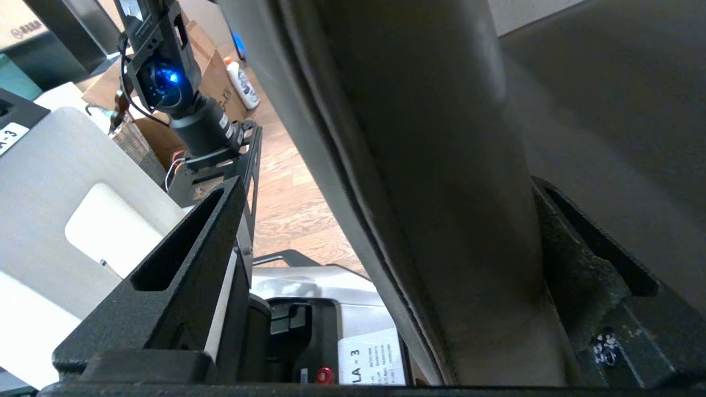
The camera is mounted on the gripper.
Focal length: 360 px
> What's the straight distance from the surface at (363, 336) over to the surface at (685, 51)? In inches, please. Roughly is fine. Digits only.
20
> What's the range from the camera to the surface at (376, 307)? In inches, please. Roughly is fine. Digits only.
24
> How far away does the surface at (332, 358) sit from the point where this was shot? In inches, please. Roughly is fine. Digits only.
22
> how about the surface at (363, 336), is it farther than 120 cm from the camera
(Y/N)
N
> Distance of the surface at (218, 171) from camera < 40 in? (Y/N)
Y
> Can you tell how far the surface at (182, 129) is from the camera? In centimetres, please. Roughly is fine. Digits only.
56
